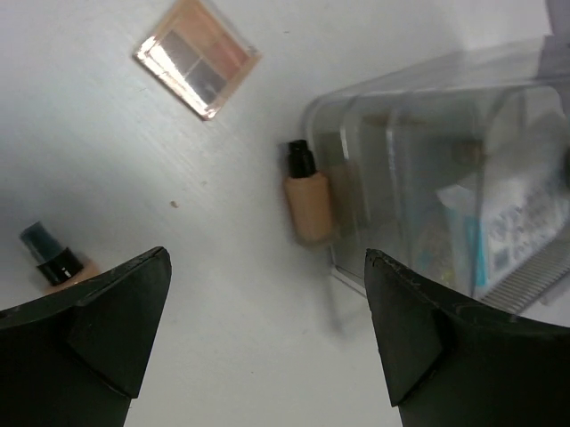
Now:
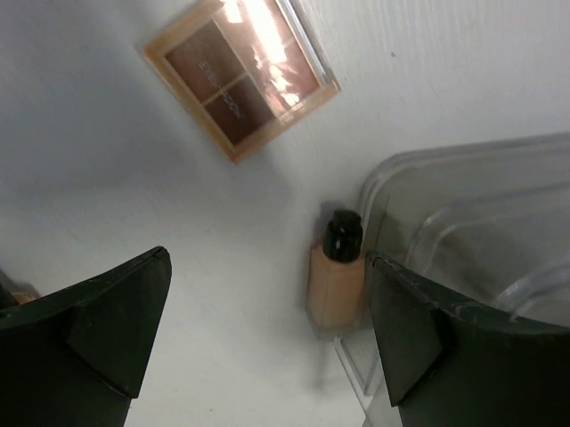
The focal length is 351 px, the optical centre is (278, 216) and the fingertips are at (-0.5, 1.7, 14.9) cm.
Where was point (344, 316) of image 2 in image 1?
[325, 224]
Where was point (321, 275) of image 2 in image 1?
[296, 195]
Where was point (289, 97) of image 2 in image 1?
[231, 67]
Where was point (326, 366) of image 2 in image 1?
[336, 302]
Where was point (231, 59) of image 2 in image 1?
[190, 50]
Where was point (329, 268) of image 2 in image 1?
[298, 184]
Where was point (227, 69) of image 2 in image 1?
[189, 56]
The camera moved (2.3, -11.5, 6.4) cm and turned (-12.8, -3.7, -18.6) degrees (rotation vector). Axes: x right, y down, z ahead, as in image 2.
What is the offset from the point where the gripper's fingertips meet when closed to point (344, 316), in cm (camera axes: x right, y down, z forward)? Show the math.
In image 1: (325, 224)
Lens distortion: small
With the camera's turn undone = (325, 224) rotated by (12.8, 3.7, 18.6) degrees = (357, 165)
Parallax in y = 165 - 316 = -151 px
Pixels from centre = 165 - 216 = -51 px
Depth = (focal length * move down - pixels from centre * move ahead) / parallax = (351 * (-11.5) - (-51) * 6.4) / (-151) = (-4036.5 - (-326.4)) / (-151) = -3710.1 / (-151) = 24.6 cm
Right of the camera = (x - centre x) * depth / focal length = (344 - 278) * 24.6 / 351 = 4.6 cm
Down from the camera = (y - centre y) * depth / focal length = (316 - 216) * 24.6 / 351 = 7.0 cm
Offset = (right, down, depth) - fingertips = (4.6, 7.0, 24.6) - (-0.5, 1.7, 14.9) = (5.1, 5.3, 9.7) cm
Between the fingers? no
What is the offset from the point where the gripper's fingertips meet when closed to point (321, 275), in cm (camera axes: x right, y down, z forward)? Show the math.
In image 1: (296, 195)
Lens distortion: small
With the camera's turn undone = (296, 195) rotated by (12.8, 3.7, 18.6) degrees = (339, 126)
Parallax in y = 126 - 275 = -149 px
Pixels from centre = 126 - 216 = -90 px
Depth = (focal length * move down - pixels from centre * move ahead) / parallax = (351 * (-11.5) - (-90) * 6.4) / (-149) = (-4036.5 - (-576)) / (-149) = -3460.5 / (-149) = 23.2 cm
Right of the camera = (x - centre x) * depth / focal length = (321 - 278) * 23.2 / 351 = 2.8 cm
Down from the camera = (y - centre y) * depth / focal length = (275 - 216) * 23.2 / 351 = 3.9 cm
Offset = (right, down, depth) - fingertips = (2.8, 3.9, 23.2) - (-0.5, 1.7, 14.9) = (3.3, 2.2, 8.3) cm
Between the fingers? no
